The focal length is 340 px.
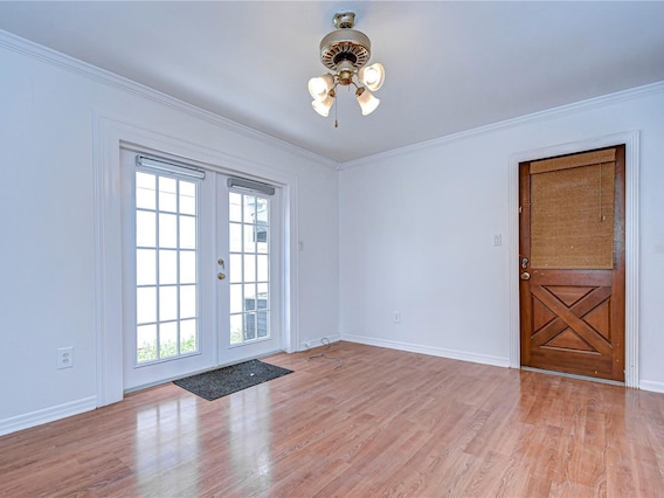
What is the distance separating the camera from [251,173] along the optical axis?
3672mm

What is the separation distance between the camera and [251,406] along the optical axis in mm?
2527

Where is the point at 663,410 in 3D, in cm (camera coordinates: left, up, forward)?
(-233, -114, 248)

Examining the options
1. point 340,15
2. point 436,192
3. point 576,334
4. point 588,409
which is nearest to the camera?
point 340,15

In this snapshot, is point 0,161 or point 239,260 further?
point 239,260

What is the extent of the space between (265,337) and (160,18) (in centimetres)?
308

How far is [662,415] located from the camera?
94.8 inches

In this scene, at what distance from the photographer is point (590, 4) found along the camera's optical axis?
1.93m

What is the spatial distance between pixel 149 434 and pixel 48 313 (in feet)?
3.45

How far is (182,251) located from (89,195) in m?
0.89

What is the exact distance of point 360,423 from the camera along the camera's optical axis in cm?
228

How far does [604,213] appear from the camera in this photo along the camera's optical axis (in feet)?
10.1

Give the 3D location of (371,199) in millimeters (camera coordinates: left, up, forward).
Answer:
(-518, 663, 4607)

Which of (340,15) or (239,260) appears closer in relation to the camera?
(340,15)

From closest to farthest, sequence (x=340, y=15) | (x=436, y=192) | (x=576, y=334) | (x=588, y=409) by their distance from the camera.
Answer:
(x=340, y=15)
(x=588, y=409)
(x=576, y=334)
(x=436, y=192)

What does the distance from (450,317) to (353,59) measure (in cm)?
288

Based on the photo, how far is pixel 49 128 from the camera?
89.2 inches

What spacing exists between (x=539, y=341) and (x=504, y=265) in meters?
0.79

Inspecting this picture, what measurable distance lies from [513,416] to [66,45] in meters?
3.90

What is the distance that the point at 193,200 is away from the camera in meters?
3.24

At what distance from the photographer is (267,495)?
1566 millimetres

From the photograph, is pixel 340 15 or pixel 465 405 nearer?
pixel 340 15

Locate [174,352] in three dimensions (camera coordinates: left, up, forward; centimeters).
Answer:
(143, -94, 307)
